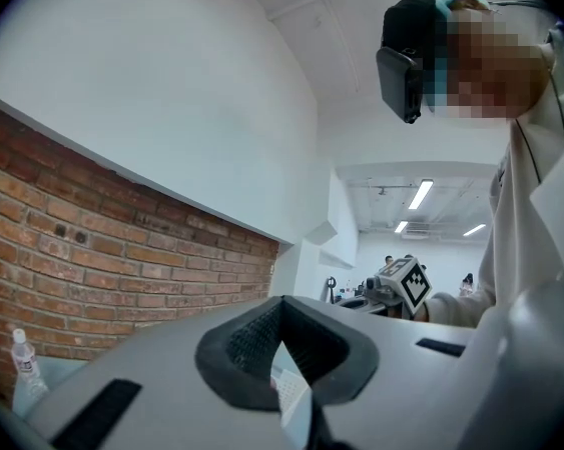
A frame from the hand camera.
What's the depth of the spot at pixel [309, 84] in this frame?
130.5 centimetres
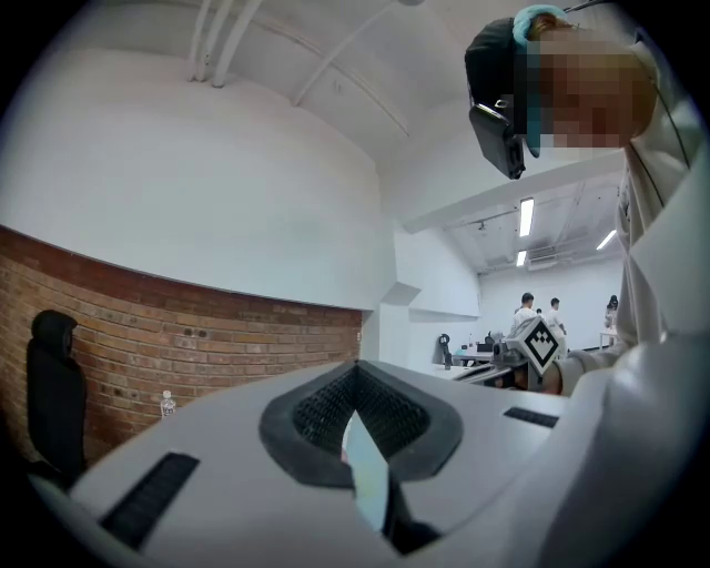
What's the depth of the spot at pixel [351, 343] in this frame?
127.5 centimetres
